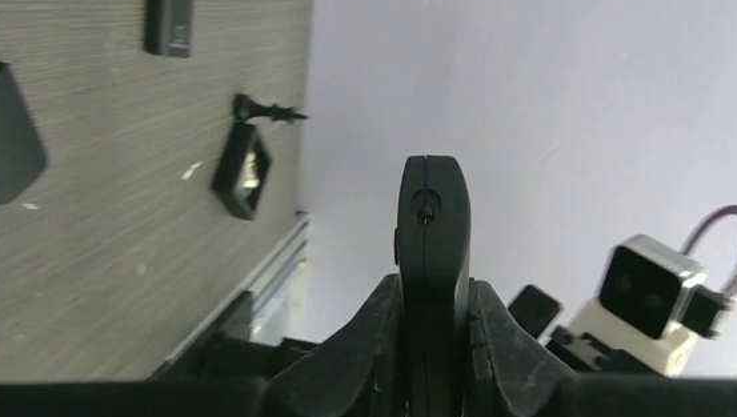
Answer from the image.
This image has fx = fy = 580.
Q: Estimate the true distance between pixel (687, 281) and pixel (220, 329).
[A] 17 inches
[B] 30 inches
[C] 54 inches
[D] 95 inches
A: A
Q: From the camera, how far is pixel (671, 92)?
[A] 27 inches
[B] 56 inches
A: A
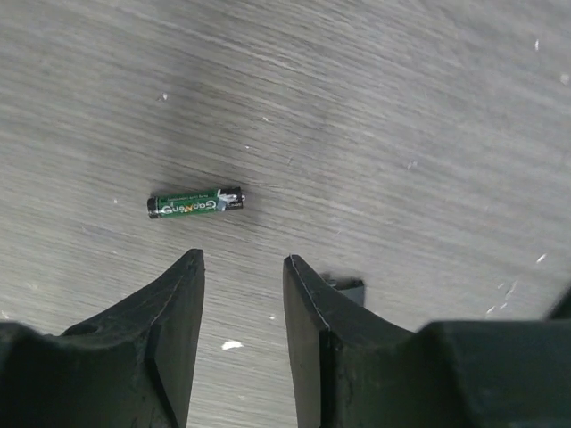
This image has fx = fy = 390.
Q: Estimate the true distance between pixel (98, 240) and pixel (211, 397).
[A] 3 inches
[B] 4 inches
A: B
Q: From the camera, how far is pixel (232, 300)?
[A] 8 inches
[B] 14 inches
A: A
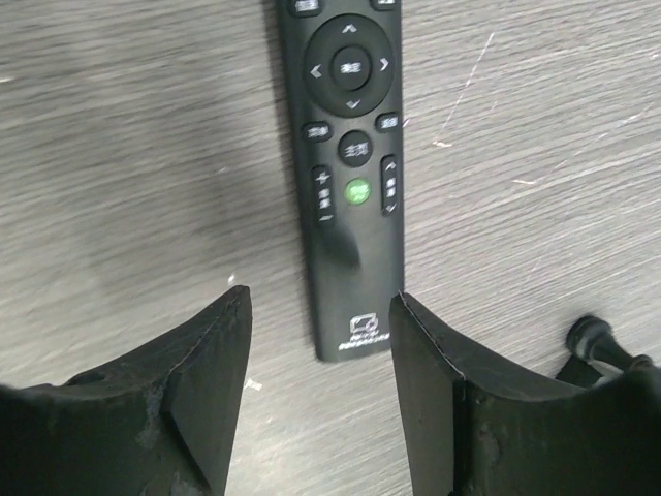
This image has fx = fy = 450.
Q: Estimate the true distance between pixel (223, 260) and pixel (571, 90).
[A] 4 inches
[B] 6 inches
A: B
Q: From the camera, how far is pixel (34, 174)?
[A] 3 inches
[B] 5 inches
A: B
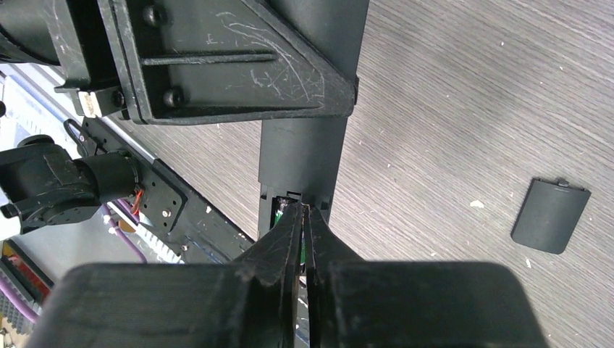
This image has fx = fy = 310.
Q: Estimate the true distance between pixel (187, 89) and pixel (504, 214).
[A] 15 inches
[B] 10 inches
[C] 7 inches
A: B
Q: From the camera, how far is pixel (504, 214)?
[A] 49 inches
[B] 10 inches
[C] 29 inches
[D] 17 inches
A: B
